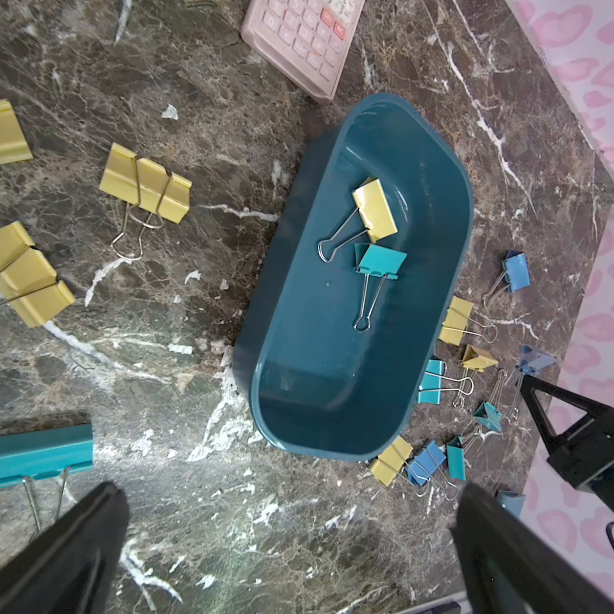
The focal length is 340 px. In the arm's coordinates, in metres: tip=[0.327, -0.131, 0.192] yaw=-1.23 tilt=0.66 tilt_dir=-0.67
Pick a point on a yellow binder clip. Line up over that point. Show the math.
Yellow binder clip: pixel (21, 273)
Spot straight below the gripper: (150, 351)
Gap right in the picture ≈ -0.067 m
Gap up in the picture ≈ 0.054 m
Picture right, in the arm's axes = (cos(yaw), sin(yaw)) = (cos(-1.23), sin(-1.23)) = (0.334, -0.942)
Picture up, in the arm's axes = (-sin(yaw), cos(yaw)) = (0.942, 0.334)
Move = gap right × picture right + gap up × picture up = -0.067 × (0.334, -0.942) + 0.054 × (0.942, 0.334) = (0.028, 0.081) m
Goal = tip + move = (0.327, -0.131) + (0.028, 0.081) = (0.355, -0.050) m
Length of the move = √(0.028² + 0.081²) = 0.086 m
Lined up already (within 0.02 m)? 0.086 ≥ 0.02, so no
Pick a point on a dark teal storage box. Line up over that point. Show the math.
Dark teal storage box: pixel (328, 382)
Spot straight below the gripper: (150, 351)
Gap right in the picture ≈ 0.157 m
Gap up in the picture ≈ -0.050 m
Picture right, in the arm's axes = (cos(yaw), sin(yaw)) = (cos(-1.23), sin(-1.23)) = (0.334, -0.942)
Picture up, in the arm's axes = (-sin(yaw), cos(yaw)) = (0.942, 0.334)
Move = gap right × picture right + gap up × picture up = 0.157 × (0.334, -0.942) + (-0.050) × (0.942, 0.334) = (0.005, -0.165) m
Goal = tip + move = (0.327, -0.131) + (0.005, -0.165) = (0.332, -0.296) m
Length of the move = √(0.005² + (-0.165)²) = 0.165 m
Lined up already (within 0.02 m)? 0.165 ≥ 0.02, so no
